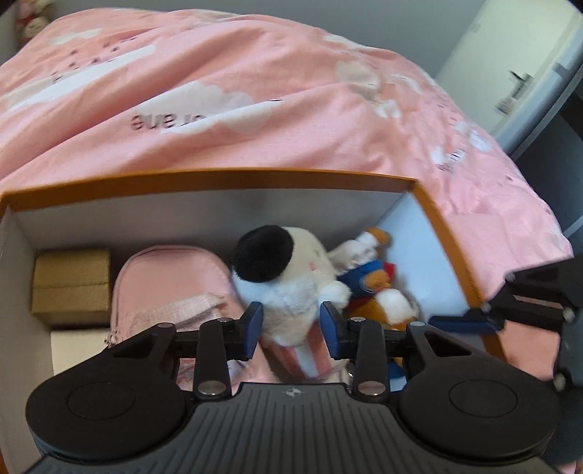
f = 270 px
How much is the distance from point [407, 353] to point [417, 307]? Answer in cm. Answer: The distance of point [407, 353] from point [417, 307] is about 13.8 cm.
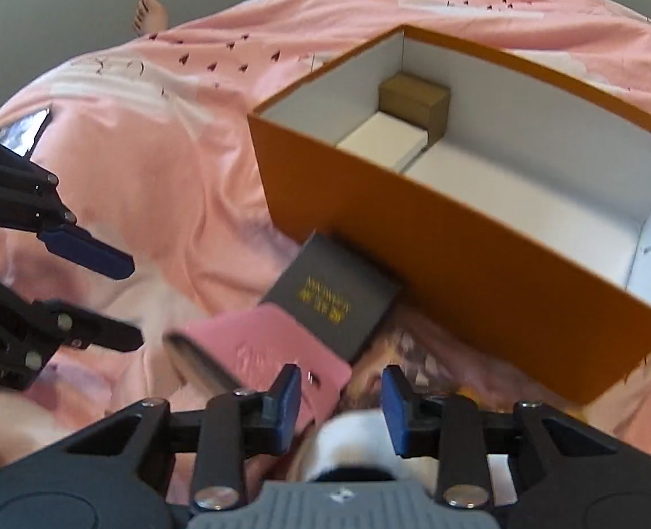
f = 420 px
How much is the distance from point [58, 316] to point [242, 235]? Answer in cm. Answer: The distance of point [58, 316] from point [242, 235] is about 20.6 cm.
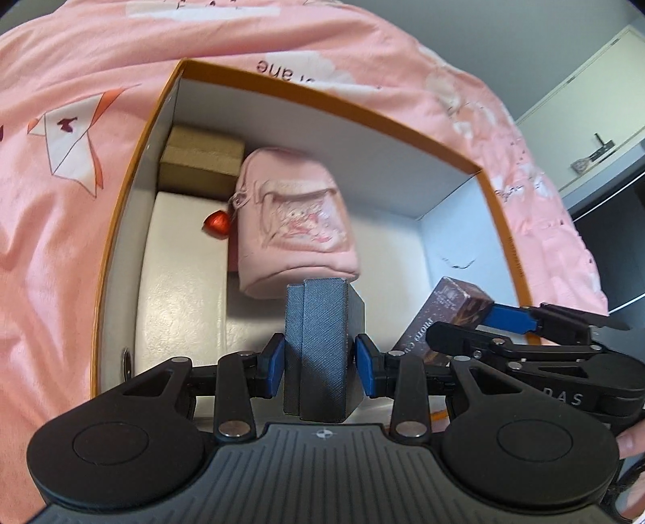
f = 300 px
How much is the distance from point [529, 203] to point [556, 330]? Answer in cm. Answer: The distance of point [529, 203] from point [556, 330] is about 60.9 cm.
